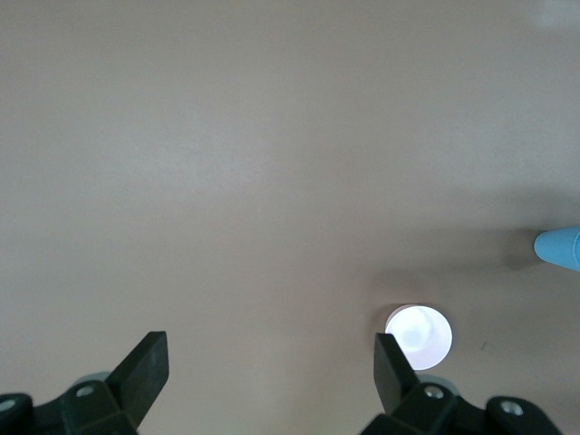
distance camera to pixel (413, 286) (millimetres) = 645
distance camera to pixel (285, 45) (millimetres) = 613
distance camera to pixel (269, 409) (millimetres) = 683
distance camera to pixel (531, 343) (millimetres) = 646
distance camera to pixel (365, 132) (millimetres) = 622
distance camera to pixel (420, 247) (millimetres) = 638
